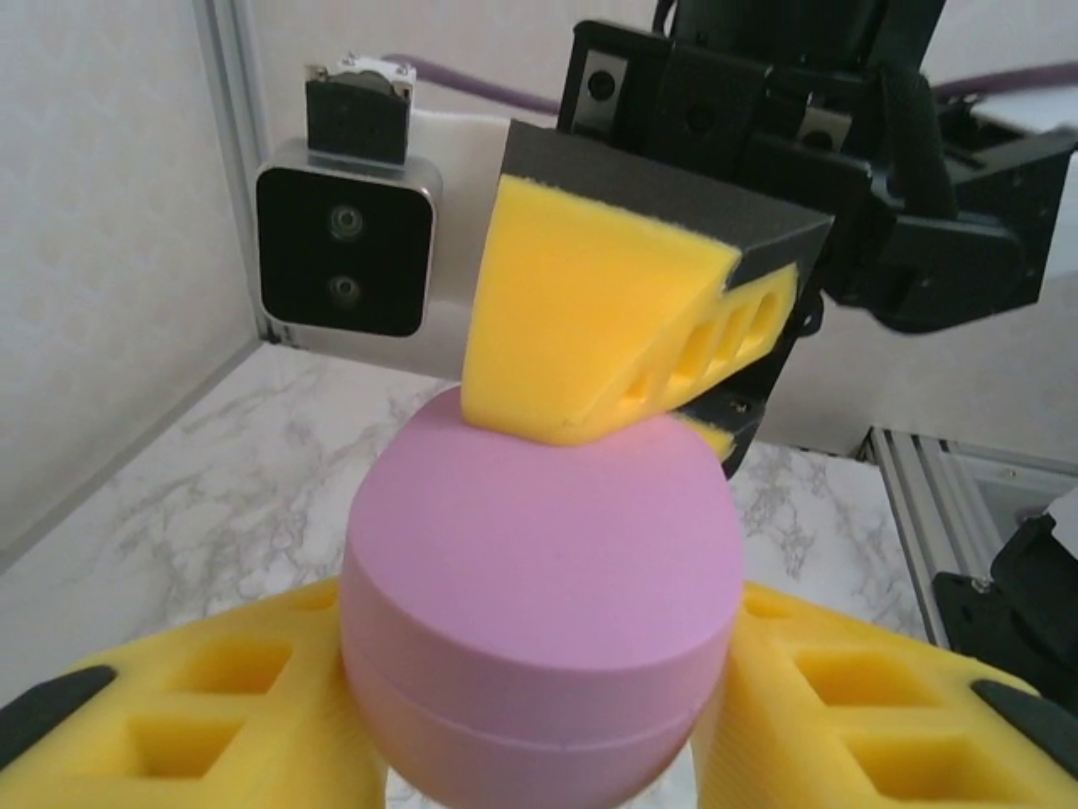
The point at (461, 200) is 36.8 cm above the work surface.
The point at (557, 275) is 38.8 cm above the work surface.
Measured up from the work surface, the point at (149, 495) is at 0.0 cm.
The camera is 42.3 cm above the work surface.
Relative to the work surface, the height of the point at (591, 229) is 39.3 cm.
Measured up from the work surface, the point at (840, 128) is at 39.8 cm.
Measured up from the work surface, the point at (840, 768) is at 37.4 cm.
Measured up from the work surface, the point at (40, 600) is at 0.0 cm.
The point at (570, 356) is 38.1 cm above the work surface.
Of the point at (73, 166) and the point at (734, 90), the point at (73, 166) is lower.
